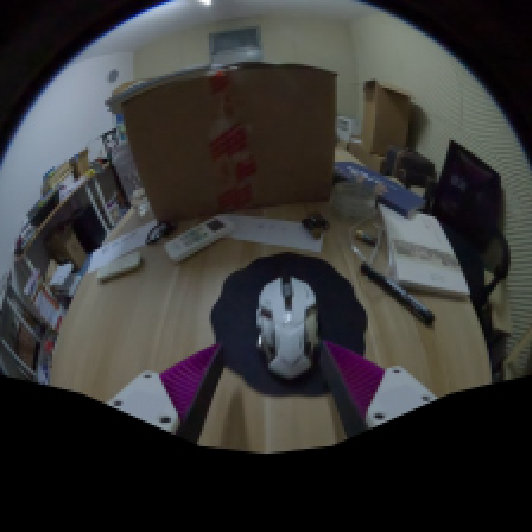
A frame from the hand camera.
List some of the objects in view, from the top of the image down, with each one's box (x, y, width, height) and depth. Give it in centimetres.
- large brown cardboard box: [107, 64, 230, 157]; 31.9 cm
- large brown cardboard box: [347, 138, 38, 35]; 187.0 cm
- white paper sheet: [223, 214, 100, 38]; 39.3 cm
- white remote control: [164, 216, 71, 48]; 37.5 cm
- white paper sheet: [88, 221, 69, 52]; 41.2 cm
- black mouse pad: [211, 252, 157, 145]; 24.4 cm
- white remote control: [97, 252, 45, 31]; 33.4 cm
- black marker pen: [361, 261, 74, 64]; 27.0 cm
- white computer mouse: [256, 276, 62, 104]; 22.1 cm

